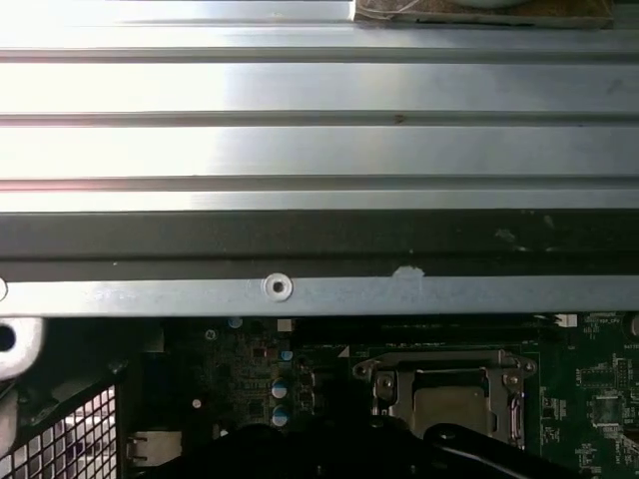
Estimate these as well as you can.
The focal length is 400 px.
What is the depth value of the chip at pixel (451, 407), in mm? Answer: The chip at pixel (451, 407) is at a depth of 211 millimetres.
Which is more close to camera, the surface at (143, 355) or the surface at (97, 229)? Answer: Comparing the surface at (143, 355) and the surface at (97, 229), the smaller distance from the camera belongs to the surface at (97, 229).
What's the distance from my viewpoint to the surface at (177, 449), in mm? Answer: Measured from the camera, the surface at (177, 449) is 187 millimetres away.
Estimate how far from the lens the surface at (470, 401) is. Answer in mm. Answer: Along the camera's viewing axis, the surface at (470, 401) is 212 millimetres out.
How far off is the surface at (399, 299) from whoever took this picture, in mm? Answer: The z-distance from the camera to the surface at (399, 299) is 70 millimetres.
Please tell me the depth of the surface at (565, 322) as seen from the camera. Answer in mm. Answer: The estimated depth of the surface at (565, 322) from the camera is 203 millimetres.
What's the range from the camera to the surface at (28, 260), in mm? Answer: Along the camera's viewing axis, the surface at (28, 260) is 69 millimetres out.
